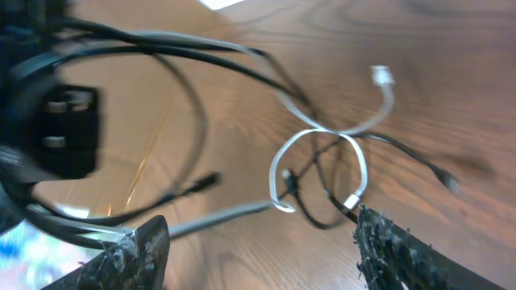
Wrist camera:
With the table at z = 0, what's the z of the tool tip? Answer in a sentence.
The fingertips are 8.8 inches off the table.
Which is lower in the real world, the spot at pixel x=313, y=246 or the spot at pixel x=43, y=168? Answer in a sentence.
The one that's lower is the spot at pixel x=313, y=246.
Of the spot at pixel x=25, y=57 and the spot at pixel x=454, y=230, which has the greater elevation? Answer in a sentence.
Of the spot at pixel x=25, y=57 and the spot at pixel x=454, y=230, the spot at pixel x=25, y=57 is higher.
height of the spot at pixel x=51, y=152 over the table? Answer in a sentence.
Measured up from the table, the spot at pixel x=51, y=152 is at 11.3 inches.
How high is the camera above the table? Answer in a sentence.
The lens's height over the table is 11.5 inches.
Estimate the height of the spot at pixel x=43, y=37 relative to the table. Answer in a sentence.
Relative to the table, the height of the spot at pixel x=43, y=37 is 12.3 inches.
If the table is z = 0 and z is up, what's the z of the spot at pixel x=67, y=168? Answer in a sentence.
The spot at pixel x=67, y=168 is 10.8 inches above the table.
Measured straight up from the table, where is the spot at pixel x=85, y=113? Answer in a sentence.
The spot at pixel x=85, y=113 is 10.9 inches above the table.
